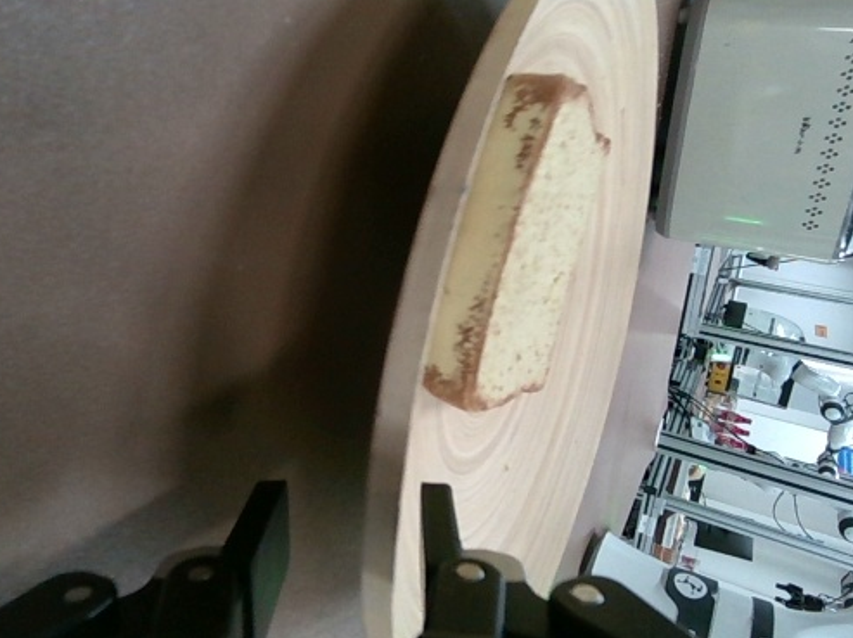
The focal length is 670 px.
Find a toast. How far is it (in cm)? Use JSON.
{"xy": [535, 258], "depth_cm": 20.5}
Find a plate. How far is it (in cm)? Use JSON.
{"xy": [528, 476], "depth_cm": 33.5}
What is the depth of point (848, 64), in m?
0.554
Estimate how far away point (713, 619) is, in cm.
76.1
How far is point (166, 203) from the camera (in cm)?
13.3
